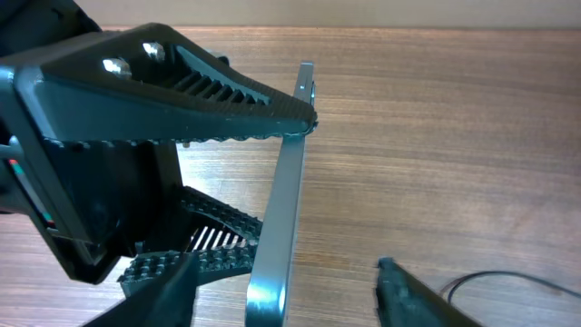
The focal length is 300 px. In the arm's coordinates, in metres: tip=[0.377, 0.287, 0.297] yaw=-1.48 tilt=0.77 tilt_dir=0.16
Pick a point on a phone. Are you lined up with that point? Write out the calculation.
Phone: at (283, 196)
Where the gripper would land if lowered straight down: (287, 270)
Offset right in the image ~ -0.001 m
Offset up in the image ~ 0.023 m
Image right, in the arm's axes = (cos(yaw), sin(yaw)) = (cos(-1.48), sin(-1.48)) = (0.091, -0.996)
Image up, in the arm's axes = (-sin(yaw), cos(yaw)) = (0.996, 0.091)
Move = offset right * image right + offset up * image up = -0.001 * (0.091, -0.996) + 0.023 * (0.996, 0.091) = (0.023, 0.003) m
Target = tip + move = (0.377, 0.287) + (0.023, 0.003) = (0.400, 0.290) m
Distance to move = sqrt(0.023**2 + 0.003**2) = 0.023 m
Lined up (within 0.02 m)? 0.023 >= 0.02, so no
